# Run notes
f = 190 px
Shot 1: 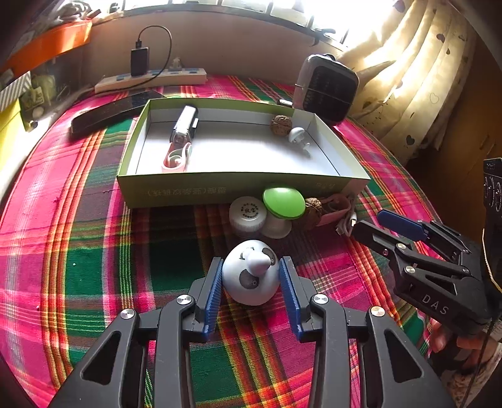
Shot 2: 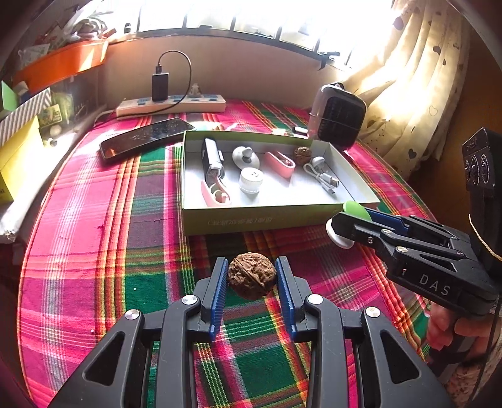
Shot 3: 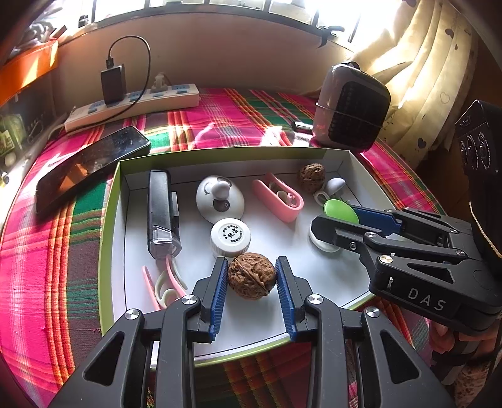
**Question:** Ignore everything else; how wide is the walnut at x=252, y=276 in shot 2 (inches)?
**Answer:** Somewhere near 1.1 inches.

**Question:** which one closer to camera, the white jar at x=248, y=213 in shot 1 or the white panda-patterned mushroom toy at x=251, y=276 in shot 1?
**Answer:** That would be the white panda-patterned mushroom toy.

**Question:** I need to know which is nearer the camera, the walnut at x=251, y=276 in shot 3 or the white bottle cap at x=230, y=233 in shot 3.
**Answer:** The walnut is closer to the camera.

